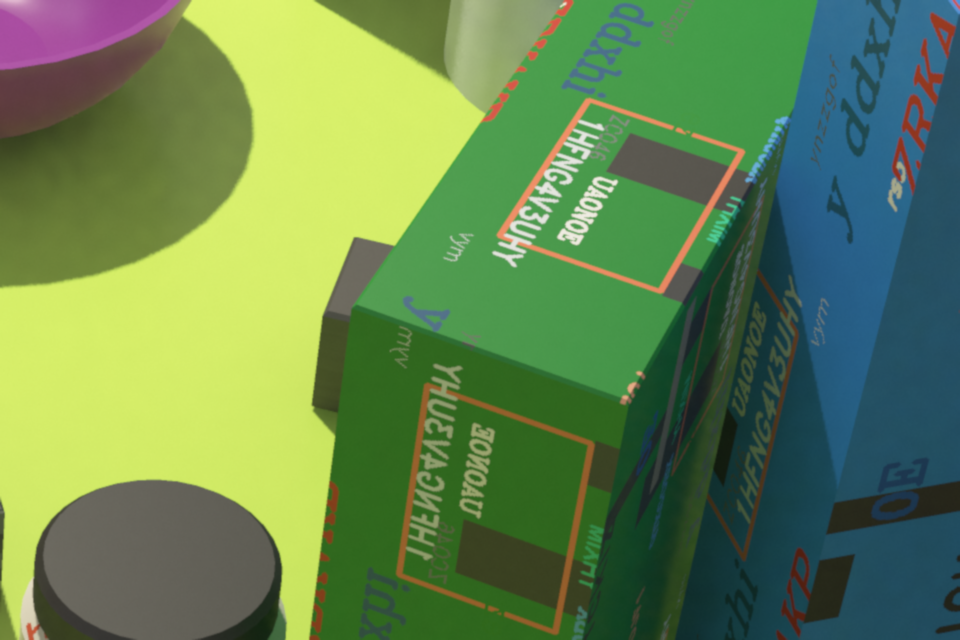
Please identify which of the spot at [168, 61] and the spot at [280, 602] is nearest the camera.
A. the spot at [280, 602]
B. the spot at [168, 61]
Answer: A. the spot at [280, 602]
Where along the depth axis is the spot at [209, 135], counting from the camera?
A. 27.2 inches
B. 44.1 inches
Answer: B. 44.1 inches
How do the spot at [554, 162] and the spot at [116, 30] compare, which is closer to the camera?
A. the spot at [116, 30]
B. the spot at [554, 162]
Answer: B. the spot at [554, 162]
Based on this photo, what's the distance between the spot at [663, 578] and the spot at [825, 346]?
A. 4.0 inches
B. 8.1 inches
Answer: A. 4.0 inches
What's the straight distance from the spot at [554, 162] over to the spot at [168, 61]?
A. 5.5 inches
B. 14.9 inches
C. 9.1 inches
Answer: B. 14.9 inches
